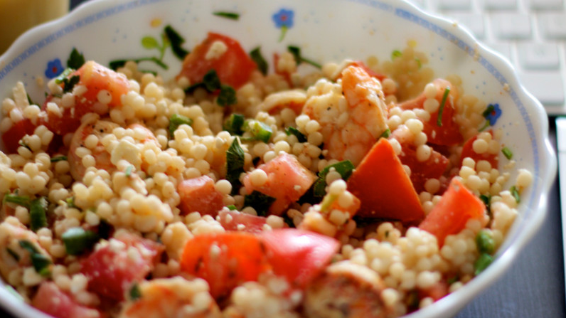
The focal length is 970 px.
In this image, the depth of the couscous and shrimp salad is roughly 27.9 centimeters.
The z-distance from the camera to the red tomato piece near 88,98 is 28.8 centimeters.
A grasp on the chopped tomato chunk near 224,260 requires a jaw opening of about 2.2 centimeters.
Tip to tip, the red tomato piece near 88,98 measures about 2.7 centimeters.
